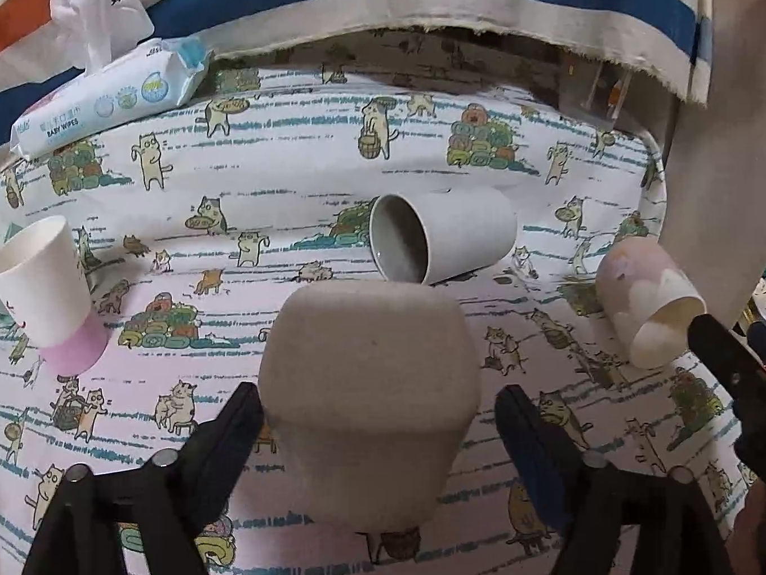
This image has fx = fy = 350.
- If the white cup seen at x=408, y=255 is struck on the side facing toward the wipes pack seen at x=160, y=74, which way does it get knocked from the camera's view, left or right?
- Right.
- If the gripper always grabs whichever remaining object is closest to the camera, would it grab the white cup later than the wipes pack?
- Yes.
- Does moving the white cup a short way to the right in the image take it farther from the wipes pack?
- Yes.
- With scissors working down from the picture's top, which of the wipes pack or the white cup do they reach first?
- The wipes pack.
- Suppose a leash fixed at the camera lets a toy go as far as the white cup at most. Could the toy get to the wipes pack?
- Yes.
